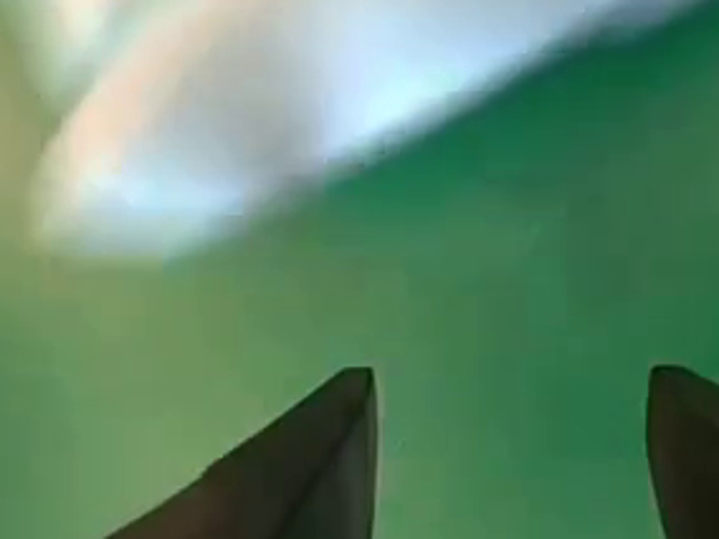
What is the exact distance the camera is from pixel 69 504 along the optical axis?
0.18 m

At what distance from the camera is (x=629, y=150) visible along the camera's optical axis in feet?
0.41

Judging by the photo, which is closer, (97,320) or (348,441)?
(348,441)

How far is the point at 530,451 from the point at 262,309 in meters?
0.06

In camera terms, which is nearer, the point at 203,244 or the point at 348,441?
the point at 348,441

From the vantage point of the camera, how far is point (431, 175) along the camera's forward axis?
0.14m

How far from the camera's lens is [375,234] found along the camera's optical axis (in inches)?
5.68

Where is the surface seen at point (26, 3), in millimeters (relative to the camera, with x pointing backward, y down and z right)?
(-181, -57, -70)

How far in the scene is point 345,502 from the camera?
8.0cm

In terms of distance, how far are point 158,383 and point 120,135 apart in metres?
0.05

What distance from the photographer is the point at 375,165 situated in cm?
14.6

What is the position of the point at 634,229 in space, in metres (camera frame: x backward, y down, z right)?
(-0.124, -0.006, 0.043)

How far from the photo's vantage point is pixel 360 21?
144 millimetres

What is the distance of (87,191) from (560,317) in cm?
10.0

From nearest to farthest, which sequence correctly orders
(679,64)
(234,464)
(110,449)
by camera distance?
(234,464) → (679,64) → (110,449)

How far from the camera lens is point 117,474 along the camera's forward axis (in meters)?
0.17

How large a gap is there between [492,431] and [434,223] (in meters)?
0.04

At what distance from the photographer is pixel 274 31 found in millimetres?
152

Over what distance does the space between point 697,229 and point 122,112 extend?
11.2 cm

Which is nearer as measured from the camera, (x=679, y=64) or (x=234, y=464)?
(x=234, y=464)

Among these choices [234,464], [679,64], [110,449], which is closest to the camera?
[234,464]

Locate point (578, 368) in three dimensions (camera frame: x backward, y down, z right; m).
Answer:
(-0.130, 0.016, 0.036)

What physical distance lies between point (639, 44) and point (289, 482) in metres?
0.09
